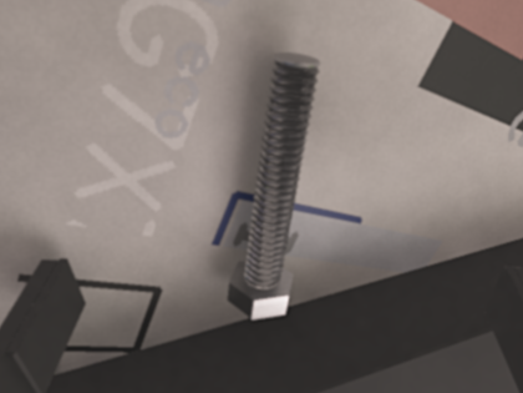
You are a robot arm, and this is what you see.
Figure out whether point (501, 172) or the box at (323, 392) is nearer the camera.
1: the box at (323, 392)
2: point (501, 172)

1

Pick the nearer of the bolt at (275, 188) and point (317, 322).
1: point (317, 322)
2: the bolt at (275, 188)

2

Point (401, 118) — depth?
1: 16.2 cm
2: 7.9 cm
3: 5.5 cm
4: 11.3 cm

4

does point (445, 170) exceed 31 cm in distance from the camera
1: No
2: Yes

1

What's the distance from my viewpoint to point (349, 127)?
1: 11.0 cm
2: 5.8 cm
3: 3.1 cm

1

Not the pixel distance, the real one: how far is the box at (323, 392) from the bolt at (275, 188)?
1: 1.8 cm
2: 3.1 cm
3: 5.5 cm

3

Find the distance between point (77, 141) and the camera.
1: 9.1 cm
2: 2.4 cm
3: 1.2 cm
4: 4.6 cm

1

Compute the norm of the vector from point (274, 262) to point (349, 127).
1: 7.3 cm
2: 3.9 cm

2

